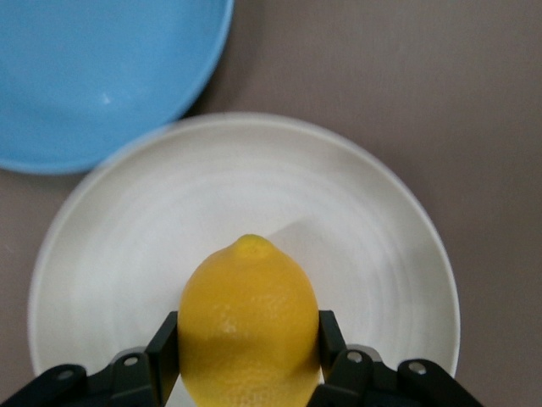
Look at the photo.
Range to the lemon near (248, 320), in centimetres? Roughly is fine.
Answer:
12
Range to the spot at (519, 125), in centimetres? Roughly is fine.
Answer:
19
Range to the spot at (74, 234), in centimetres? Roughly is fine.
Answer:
16
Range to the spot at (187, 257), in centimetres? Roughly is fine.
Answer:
19
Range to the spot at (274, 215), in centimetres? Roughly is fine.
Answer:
19
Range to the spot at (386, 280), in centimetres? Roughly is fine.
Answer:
18
